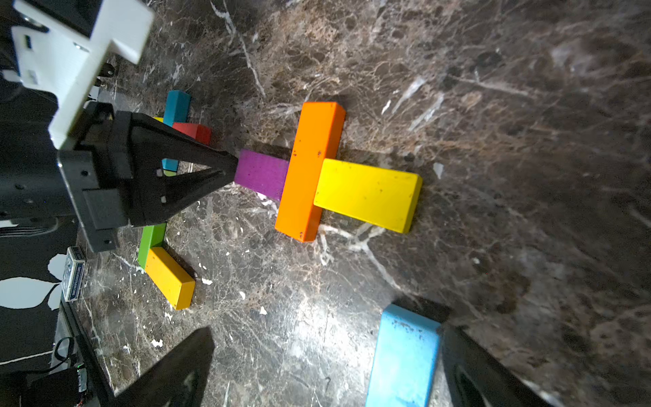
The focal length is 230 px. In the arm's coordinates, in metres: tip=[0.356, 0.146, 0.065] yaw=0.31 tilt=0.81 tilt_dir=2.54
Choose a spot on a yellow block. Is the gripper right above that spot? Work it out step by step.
Yellow block: at (366, 193)
Where the gripper would land: (371, 309)
Error right in the image ≈ 0.006 m, ignoring height (the point only appears left of the landing spot because of the viewpoint)
Error up in the image ≈ 0.063 m
Image right, in the arm's axes = (cos(yaw), sin(yaw)) = (cos(0.31), sin(0.31)) = (0.952, 0.305)
Image up, in the arm's axes = (-sin(yaw), cos(yaw)) = (-0.305, 0.952)
Move = error right * image right + error up * image up = 0.006 * (0.952, 0.305) + 0.063 * (-0.305, 0.952) = (-0.014, 0.062) m
Goal = tip + move = (0.356, 0.146) + (-0.014, 0.062) = (0.342, 0.208) m
Length of the move = sqrt((-0.014)^2 + 0.062^2) = 0.064 m
Lined up (within 0.02 m)? 0.064 >= 0.02, so no
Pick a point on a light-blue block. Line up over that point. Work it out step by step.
Light-blue block: at (405, 355)
Where the gripper would land: (371, 309)
Error right in the image ≈ 0.023 m
Error up in the image ≈ -0.015 m
Image right, in the arm's axes = (cos(yaw), sin(yaw)) = (cos(0.31), sin(0.31)) = (0.952, 0.305)
Image up, in the arm's axes = (-sin(yaw), cos(yaw)) = (-0.305, 0.952)
Move = error right * image right + error up * image up = 0.023 * (0.952, 0.305) + (-0.015) * (-0.305, 0.952) = (0.026, -0.007) m
Goal = tip + move = (0.356, 0.146) + (0.026, -0.007) = (0.382, 0.139) m
Length of the move = sqrt(0.026^2 + (-0.007)^2) = 0.027 m
Lined up already (within 0.02 m)? 0.027 >= 0.02, so no
